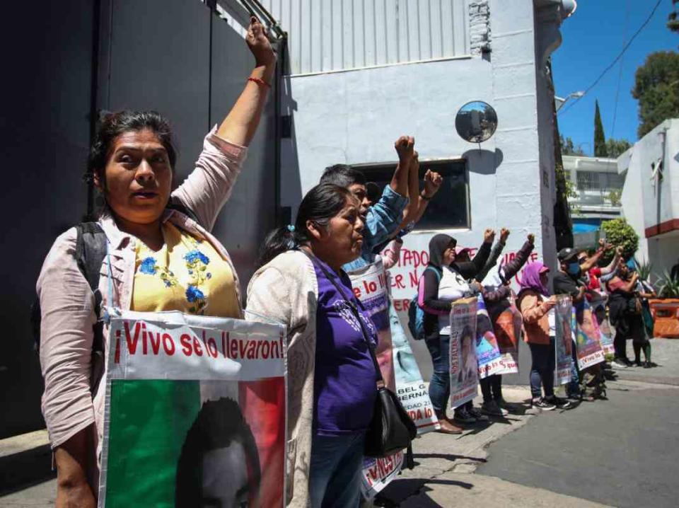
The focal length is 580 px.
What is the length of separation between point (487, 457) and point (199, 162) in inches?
153

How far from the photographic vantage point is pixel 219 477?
1.55 meters

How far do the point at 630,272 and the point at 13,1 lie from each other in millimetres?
10213

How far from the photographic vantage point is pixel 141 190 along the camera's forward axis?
5.59 ft

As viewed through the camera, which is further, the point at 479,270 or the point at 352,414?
the point at 479,270

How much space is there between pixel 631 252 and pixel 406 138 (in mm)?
15514

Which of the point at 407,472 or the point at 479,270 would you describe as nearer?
the point at 407,472

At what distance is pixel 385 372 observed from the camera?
311 centimetres

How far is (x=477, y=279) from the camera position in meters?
6.70

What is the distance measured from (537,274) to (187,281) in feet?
18.9

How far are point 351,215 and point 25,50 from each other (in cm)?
357

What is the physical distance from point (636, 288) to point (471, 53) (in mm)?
5806

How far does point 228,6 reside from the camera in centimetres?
841

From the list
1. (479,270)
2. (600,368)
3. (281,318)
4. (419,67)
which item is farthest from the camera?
(419,67)

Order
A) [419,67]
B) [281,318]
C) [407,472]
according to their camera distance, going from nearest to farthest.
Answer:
[281,318], [407,472], [419,67]

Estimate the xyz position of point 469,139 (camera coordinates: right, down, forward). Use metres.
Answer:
(1.91, -1.67, 8.47)

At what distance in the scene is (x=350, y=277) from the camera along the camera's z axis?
3266 millimetres

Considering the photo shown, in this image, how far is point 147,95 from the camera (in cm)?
597

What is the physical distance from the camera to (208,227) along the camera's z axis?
2.05 m

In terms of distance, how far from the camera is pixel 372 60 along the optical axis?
363 inches

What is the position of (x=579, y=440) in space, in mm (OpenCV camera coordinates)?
(2253, 1749, 5426)

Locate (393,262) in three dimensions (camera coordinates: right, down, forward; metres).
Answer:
(0.45, 0.07, 4.79)

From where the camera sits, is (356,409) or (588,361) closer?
(356,409)
